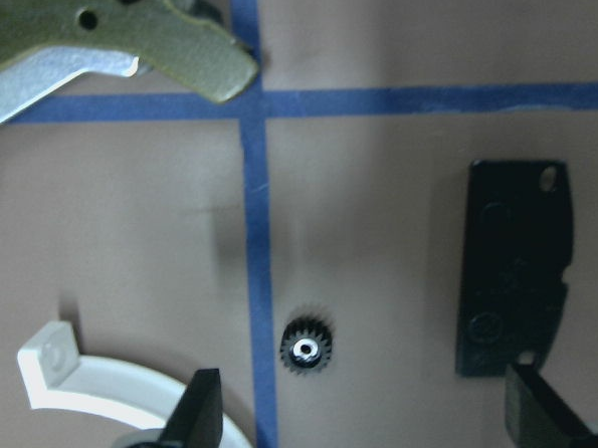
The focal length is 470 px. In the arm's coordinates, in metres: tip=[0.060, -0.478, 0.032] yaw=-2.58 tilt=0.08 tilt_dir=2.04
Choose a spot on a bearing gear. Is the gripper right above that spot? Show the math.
Bearing gear: pixel (307, 340)
Spot straight below the gripper: (354, 324)
Error right in the picture ≈ -0.020 m
Error up in the picture ≈ -0.002 m
Picture right, in the arm's axes = (cos(yaw), sin(yaw)) = (cos(-2.58), sin(-2.58)) = (-0.846, -0.533)
Picture up, in the arm's axes = (-sin(yaw), cos(yaw)) = (0.533, -0.846)
Move = error right × picture right + error up × picture up = -0.020 × (-0.846, -0.533) + (-0.002) × (0.533, -0.846) = (0.016, 0.012) m
Target = tip + move = (0.060, -0.478) + (0.016, 0.012) = (0.076, -0.466) m
Distance to move = √(0.016² + 0.012²) = 0.02000 m
Lined up (within 0.02 m)? 0.02000 ≥ 0.02, so no
